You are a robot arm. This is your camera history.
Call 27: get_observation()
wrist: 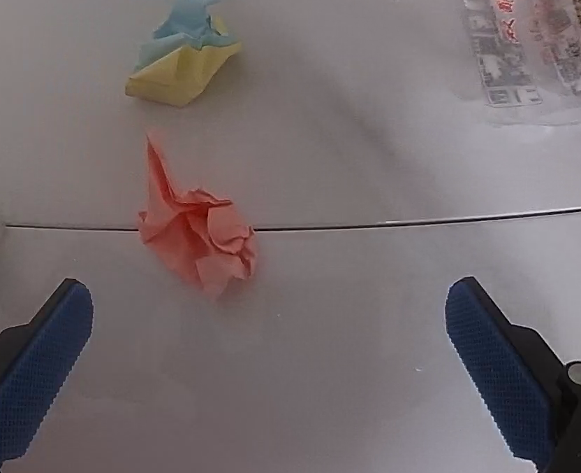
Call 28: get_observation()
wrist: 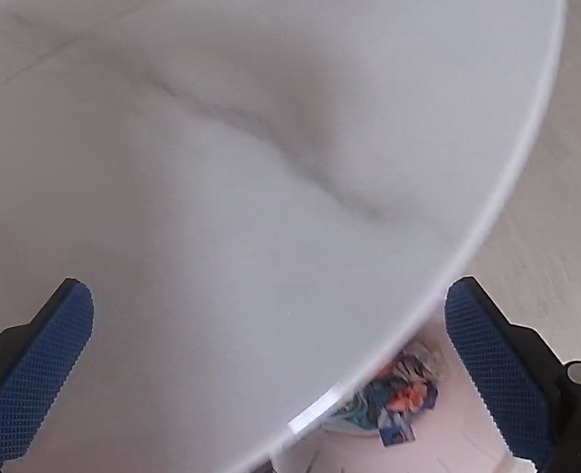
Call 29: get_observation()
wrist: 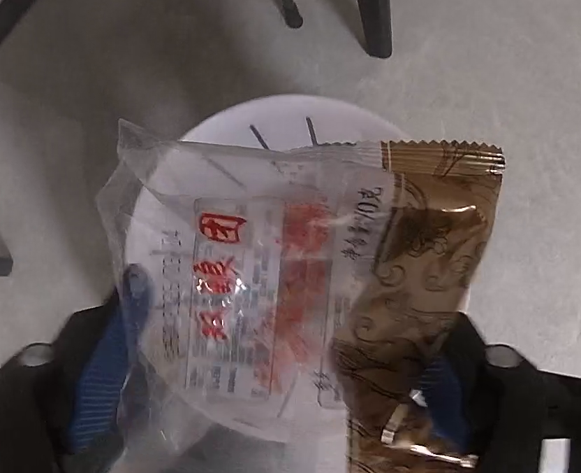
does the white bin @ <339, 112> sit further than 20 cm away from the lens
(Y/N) Y.
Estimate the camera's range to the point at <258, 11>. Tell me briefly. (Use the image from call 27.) Somewhere near 17.8 cm.
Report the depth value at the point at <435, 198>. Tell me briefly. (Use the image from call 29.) Roughly 9.0 cm from the viewpoint.
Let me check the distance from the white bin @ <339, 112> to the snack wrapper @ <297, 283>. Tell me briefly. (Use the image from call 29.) I'd say 22.5 cm.
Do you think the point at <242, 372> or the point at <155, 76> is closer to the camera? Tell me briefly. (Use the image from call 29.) The closer one is the point at <242, 372>.
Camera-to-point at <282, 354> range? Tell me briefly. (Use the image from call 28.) That's 15.9 cm.
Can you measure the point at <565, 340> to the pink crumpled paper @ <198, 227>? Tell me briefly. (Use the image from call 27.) I'd say 14.9 cm.
